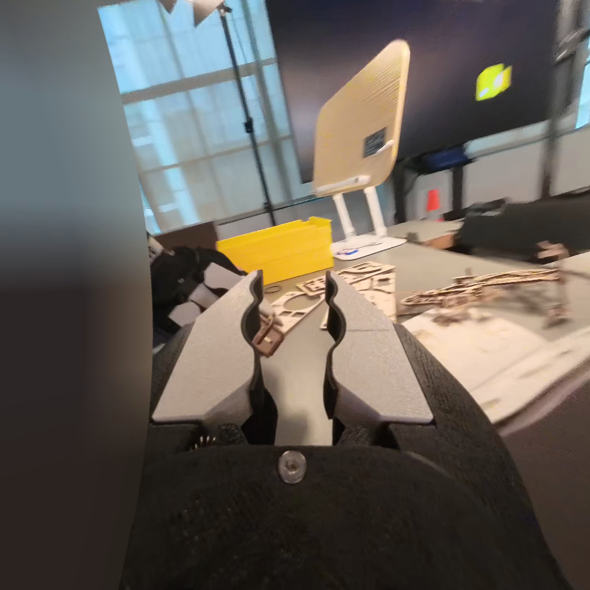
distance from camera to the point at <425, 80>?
54.5 inches
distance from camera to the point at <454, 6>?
50.8 inches
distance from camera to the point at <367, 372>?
2.9 inches
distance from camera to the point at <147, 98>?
95.3 inches
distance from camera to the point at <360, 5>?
49.2 inches
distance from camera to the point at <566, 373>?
4.1 inches
